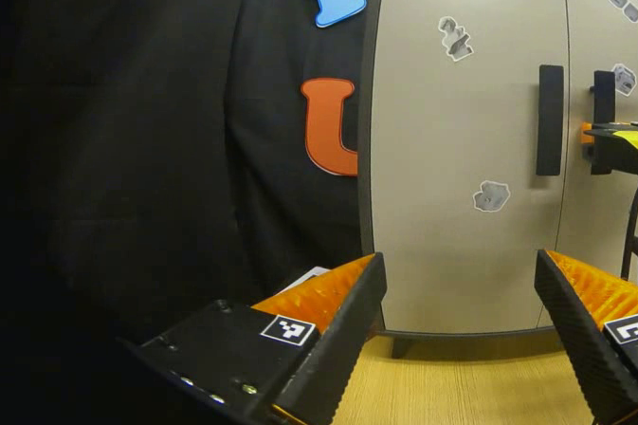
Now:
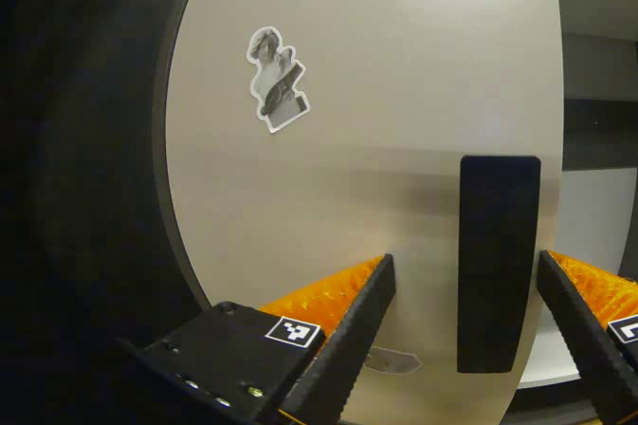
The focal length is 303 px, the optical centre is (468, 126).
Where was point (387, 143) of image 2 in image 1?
[507, 67]
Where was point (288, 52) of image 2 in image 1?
[462, 29]
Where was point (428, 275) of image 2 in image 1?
[520, 123]
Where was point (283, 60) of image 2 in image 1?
[459, 32]
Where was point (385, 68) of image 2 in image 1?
[505, 39]
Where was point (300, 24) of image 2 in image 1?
[466, 17]
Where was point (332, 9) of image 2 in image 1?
[480, 13]
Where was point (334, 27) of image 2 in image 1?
[482, 21]
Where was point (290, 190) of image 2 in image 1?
[462, 86]
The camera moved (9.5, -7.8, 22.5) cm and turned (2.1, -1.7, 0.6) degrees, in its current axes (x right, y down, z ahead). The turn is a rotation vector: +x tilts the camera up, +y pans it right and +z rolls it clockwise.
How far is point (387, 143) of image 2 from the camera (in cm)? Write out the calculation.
Same point in image 1: (507, 67)
Lens distortion: too large to triangulate
Depth by eye ≈ 13.6 cm
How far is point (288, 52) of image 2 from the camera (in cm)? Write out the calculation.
Same point in image 1: (462, 29)
Lens distortion: too large to triangulate
Depth by eye ≈ 13.4 cm
